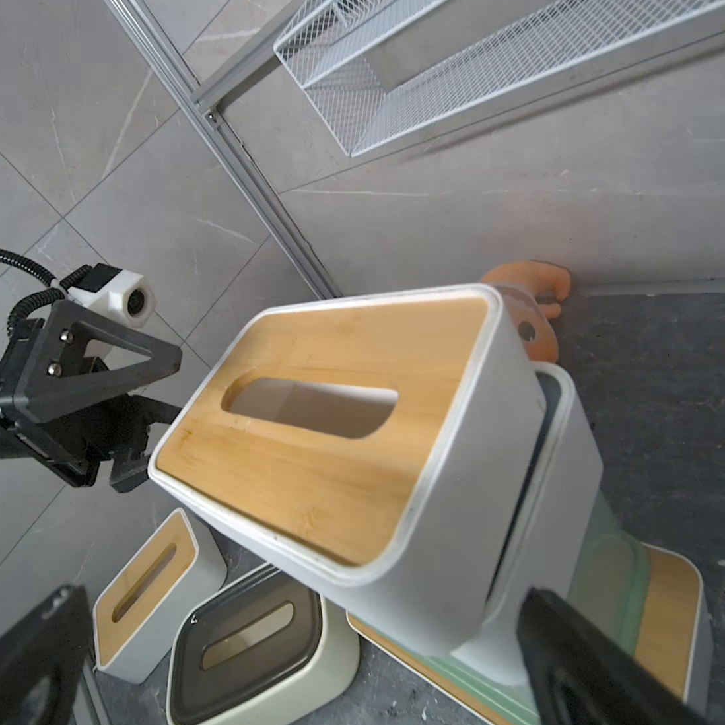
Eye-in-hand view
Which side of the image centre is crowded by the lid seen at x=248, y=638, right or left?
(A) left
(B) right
A
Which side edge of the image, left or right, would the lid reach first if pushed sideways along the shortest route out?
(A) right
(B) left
B
